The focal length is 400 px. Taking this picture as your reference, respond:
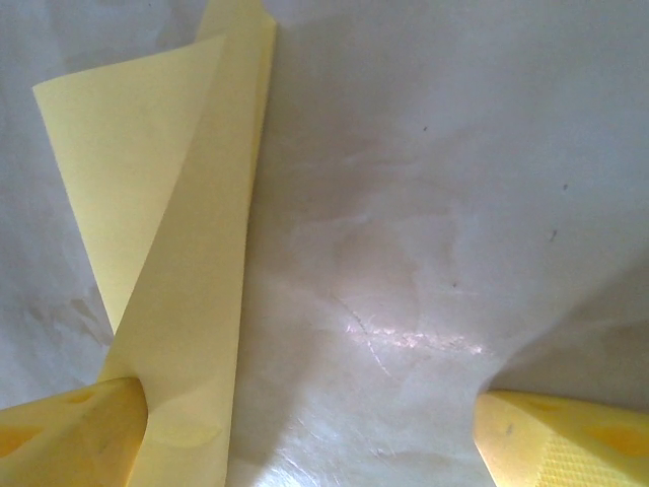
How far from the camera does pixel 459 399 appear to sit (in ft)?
0.299

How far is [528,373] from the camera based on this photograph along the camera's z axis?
8.2 centimetres

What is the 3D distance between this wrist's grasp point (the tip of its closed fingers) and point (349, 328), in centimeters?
1.7

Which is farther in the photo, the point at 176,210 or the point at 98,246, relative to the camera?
the point at 98,246

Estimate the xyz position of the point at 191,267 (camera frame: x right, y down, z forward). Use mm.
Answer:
(-34, 5, 100)

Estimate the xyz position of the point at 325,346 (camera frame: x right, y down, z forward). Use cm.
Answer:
(0.0, 2.6, 10.4)

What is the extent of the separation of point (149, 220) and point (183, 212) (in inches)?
0.73

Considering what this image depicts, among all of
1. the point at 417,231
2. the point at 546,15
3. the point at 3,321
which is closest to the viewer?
the point at 546,15

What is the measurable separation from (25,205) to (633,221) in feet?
0.590

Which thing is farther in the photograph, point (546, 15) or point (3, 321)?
point (3, 321)

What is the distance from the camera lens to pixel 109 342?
0.499 ft

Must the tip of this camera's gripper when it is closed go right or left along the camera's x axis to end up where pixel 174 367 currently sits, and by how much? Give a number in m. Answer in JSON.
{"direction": "left", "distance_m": 0.040}

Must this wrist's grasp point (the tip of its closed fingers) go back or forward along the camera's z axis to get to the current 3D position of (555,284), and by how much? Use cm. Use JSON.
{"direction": "back", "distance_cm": 2.0}

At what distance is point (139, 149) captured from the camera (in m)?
0.105

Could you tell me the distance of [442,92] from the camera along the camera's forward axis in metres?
0.071

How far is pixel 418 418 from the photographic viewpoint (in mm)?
98

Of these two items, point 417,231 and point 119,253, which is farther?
point 119,253

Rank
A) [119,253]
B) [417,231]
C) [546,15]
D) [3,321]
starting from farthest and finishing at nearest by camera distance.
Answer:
[3,321] → [119,253] → [417,231] → [546,15]

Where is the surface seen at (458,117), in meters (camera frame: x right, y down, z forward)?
(0.024, -0.023, 0.071)

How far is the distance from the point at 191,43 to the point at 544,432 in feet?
0.357

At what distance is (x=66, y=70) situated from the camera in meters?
0.111

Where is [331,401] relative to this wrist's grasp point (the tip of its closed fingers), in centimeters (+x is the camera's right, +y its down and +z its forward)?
(0.1, 0.7, 1.7)

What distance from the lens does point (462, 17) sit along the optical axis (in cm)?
6.5

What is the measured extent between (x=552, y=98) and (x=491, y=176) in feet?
0.050

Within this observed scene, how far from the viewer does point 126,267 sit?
12.7 centimetres

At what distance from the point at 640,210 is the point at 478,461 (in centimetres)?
6.7

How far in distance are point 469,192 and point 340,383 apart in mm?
60
